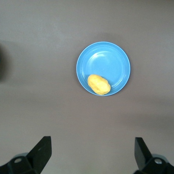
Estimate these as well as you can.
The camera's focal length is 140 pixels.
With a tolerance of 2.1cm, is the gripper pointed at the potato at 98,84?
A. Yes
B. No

B

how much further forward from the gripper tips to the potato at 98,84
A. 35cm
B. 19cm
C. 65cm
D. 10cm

A

